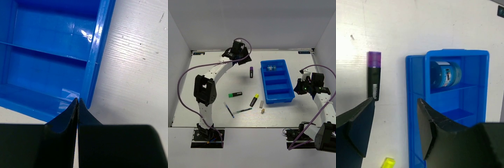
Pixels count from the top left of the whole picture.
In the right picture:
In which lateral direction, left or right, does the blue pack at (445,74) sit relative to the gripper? right
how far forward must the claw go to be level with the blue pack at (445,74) Roughly 12.8 cm ahead of the tips.
